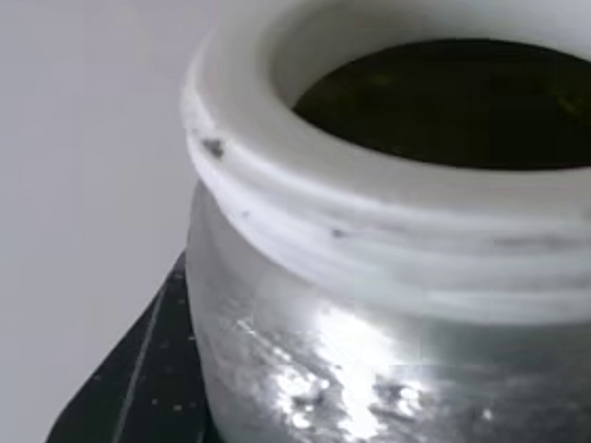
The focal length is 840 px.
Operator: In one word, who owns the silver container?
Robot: Unknown
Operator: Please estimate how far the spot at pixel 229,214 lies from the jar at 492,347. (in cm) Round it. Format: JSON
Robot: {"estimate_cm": 2}
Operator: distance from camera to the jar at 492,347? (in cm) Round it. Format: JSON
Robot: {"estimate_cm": 5}
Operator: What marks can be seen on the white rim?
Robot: The white rim has a few small dark specks and smudges on it.
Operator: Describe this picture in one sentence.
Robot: A close-up shows a shiny silver container with a thick white rim and a dark round opening, against a plain pale grey background with a dark speckled surface at the lower left.
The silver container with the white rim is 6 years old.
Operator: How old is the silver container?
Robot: 6 years old
